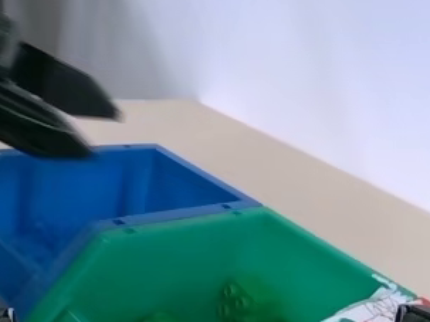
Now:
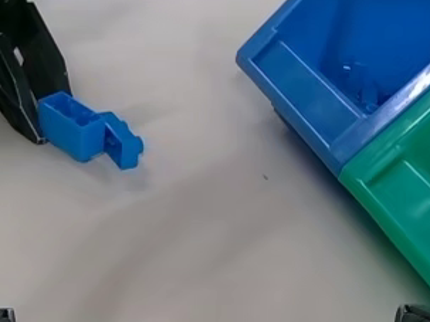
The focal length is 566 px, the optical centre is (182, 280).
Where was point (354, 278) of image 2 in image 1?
out of view
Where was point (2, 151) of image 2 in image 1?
out of view
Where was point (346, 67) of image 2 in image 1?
[39, 224]
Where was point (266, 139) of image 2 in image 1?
out of view
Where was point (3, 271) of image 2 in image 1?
out of view
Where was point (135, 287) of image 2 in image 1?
out of view
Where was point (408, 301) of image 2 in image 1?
out of view
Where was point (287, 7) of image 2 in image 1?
out of view
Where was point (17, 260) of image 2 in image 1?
out of view
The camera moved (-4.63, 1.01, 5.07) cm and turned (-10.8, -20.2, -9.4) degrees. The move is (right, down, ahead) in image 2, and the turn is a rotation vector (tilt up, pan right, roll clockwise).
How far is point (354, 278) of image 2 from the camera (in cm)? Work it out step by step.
In image 1: out of view, so can't triangulate
Depth by eye ≈ 24.4 cm
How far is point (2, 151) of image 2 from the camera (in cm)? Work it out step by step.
In image 1: out of view, so can't triangulate
Depth by eye ≈ 27.4 cm
